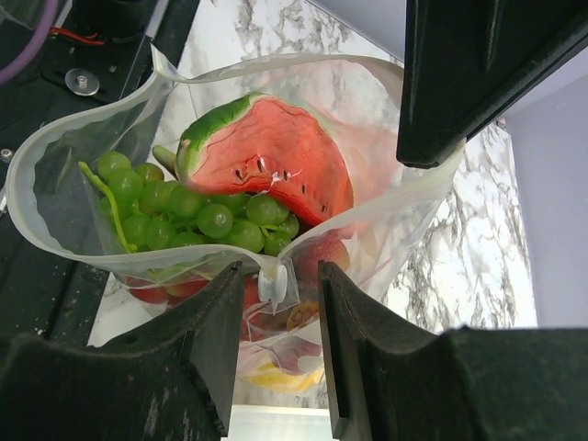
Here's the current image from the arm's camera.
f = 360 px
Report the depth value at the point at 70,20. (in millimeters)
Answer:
~370 mm
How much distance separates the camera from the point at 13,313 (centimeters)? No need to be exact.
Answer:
~29 cm
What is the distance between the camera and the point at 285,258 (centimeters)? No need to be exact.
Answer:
~14 cm
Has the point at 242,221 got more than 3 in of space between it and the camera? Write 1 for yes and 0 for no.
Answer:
1
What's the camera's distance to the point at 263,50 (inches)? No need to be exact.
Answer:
~20 in
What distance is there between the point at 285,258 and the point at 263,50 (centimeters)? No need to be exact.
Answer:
~45 cm
